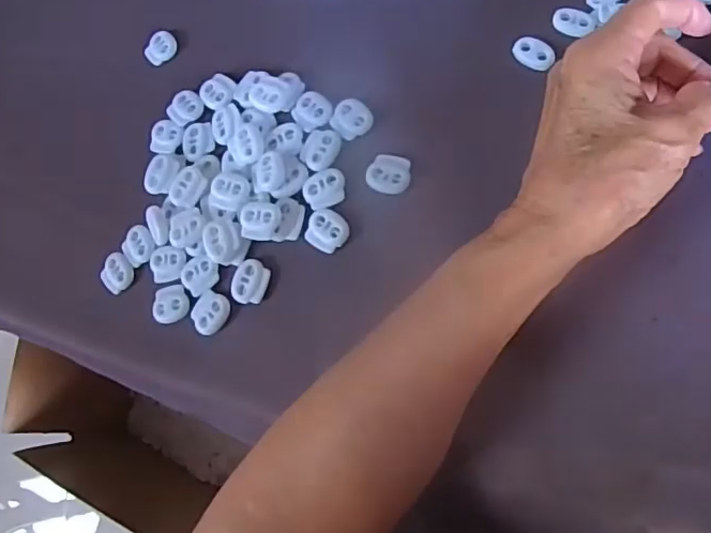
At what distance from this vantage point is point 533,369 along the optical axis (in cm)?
29.9

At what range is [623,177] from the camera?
0.240 meters

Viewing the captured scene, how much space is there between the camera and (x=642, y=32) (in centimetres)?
25.5

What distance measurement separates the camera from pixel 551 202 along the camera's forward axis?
0.248 meters

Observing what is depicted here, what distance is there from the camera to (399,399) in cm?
26.1

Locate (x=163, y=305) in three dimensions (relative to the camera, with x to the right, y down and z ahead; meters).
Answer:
(-0.106, 0.017, 0.352)

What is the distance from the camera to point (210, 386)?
0.348 meters

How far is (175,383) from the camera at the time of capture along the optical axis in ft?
1.181

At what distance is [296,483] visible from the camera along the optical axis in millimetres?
266

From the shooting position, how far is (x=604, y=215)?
9.65 inches
